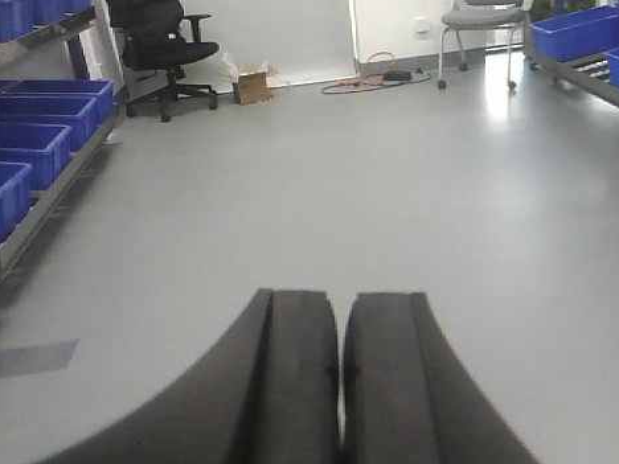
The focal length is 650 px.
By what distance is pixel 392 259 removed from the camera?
209.8cm

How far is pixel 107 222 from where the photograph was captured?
2690mm

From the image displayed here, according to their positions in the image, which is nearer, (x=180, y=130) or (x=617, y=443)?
(x=617, y=443)

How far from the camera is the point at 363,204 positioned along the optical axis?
252.5cm

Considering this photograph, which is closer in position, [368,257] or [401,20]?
[368,257]

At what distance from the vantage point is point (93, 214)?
2806 mm

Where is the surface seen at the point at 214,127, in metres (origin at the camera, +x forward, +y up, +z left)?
(3.825, 0.618, 0.559)

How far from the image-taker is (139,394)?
165.2 cm

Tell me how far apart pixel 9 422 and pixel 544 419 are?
1235mm

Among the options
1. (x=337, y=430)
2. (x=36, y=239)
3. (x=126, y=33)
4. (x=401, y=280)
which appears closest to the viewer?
(x=337, y=430)

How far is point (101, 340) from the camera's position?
190.5 cm

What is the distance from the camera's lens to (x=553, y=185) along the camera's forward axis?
244.2 centimetres

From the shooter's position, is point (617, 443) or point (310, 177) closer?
point (617, 443)

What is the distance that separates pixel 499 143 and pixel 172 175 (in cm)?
154.2

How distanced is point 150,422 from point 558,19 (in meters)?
3.793

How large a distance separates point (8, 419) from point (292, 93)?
3.105m

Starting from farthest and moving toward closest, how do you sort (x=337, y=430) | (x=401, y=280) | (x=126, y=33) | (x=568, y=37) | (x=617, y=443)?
(x=126, y=33) → (x=568, y=37) → (x=401, y=280) → (x=617, y=443) → (x=337, y=430)

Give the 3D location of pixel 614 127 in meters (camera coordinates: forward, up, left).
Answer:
(2.927, 0.474, -1.381)

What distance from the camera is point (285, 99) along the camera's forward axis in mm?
4221

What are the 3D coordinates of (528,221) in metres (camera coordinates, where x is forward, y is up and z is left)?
(2.211, 0.037, -0.742)

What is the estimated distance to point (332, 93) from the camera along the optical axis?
420.1 centimetres

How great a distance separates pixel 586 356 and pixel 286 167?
1747 mm

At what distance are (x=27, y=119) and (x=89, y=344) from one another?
150.6cm
